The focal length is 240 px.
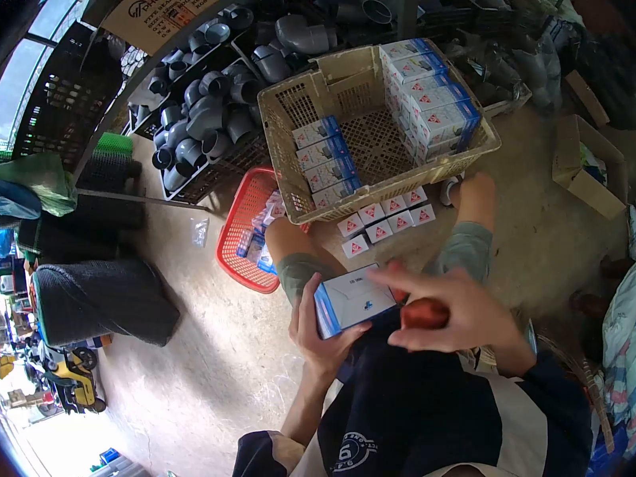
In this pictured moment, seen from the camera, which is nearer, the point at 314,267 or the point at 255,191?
the point at 314,267

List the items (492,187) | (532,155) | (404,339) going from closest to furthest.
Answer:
(404,339) < (492,187) < (532,155)

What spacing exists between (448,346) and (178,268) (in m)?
1.460

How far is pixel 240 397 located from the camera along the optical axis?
118.0 centimetres

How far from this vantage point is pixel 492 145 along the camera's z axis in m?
0.386

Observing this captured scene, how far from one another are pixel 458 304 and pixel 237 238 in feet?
3.122

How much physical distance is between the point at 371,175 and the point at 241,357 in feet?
3.650

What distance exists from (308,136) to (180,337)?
4.629ft

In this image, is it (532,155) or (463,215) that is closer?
(463,215)

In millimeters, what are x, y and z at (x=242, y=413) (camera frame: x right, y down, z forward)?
(-479, 1084, 1176)

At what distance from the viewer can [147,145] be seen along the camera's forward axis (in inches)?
51.74

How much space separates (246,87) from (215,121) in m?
0.165

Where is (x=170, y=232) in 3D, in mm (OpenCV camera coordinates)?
(-904, -40, 1299)

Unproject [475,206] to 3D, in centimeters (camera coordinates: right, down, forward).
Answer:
(35.2, -7.5, 46.3)

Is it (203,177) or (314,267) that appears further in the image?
(203,177)

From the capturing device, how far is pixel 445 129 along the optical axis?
41.1cm

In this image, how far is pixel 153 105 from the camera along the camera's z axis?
0.485 metres

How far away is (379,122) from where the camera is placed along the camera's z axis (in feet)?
2.290

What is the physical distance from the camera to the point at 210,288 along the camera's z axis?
122.0 centimetres

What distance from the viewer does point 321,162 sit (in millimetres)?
629

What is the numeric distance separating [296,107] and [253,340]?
1.067 meters

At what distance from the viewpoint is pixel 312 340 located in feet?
0.889

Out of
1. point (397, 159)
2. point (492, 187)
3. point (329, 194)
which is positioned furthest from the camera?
point (397, 159)
